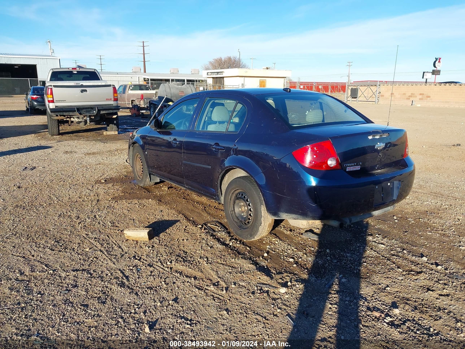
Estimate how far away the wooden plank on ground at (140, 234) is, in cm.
413.7
